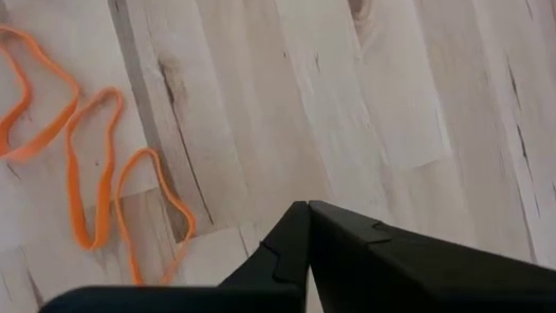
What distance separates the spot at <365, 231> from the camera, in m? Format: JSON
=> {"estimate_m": 0.081}
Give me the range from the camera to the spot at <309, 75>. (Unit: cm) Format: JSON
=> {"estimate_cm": 19.7}
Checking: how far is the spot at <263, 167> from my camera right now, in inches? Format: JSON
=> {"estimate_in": 7.5}
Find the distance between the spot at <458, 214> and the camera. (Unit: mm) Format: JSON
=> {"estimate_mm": 219}
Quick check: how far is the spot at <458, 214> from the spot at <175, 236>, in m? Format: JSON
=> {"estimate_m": 0.173}
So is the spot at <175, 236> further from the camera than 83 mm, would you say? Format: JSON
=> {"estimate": true}
